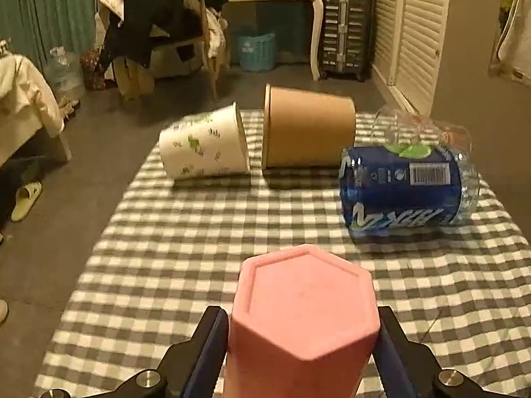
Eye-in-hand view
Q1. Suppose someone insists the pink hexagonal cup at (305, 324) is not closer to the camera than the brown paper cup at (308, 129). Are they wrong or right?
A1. wrong

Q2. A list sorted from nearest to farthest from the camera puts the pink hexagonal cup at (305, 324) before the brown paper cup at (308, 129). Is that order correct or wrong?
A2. correct

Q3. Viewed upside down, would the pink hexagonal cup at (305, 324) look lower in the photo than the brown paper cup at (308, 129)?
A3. no

